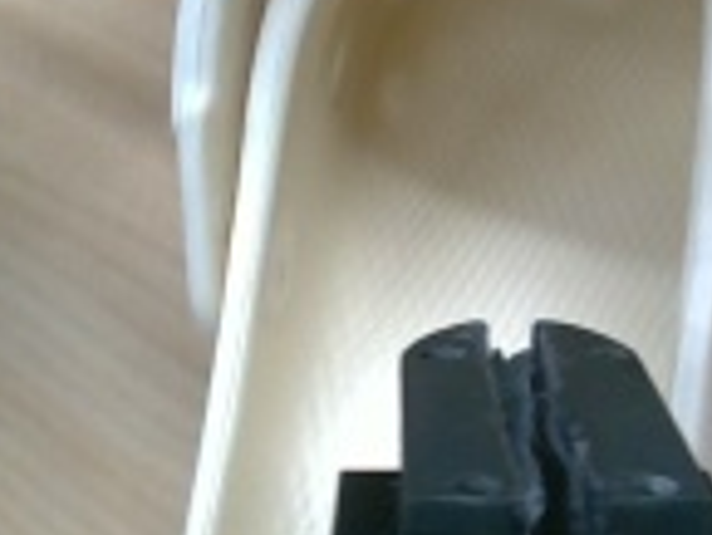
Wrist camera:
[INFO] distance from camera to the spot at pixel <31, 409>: 247mm
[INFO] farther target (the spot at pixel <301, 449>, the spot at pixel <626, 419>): the spot at pixel <301, 449>
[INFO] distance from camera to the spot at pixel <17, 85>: 316mm
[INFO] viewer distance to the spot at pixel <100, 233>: 273mm
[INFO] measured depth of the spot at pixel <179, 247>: 263mm
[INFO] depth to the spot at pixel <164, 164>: 280mm
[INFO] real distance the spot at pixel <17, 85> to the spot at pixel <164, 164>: 65mm
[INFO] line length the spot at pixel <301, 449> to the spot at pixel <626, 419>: 126mm
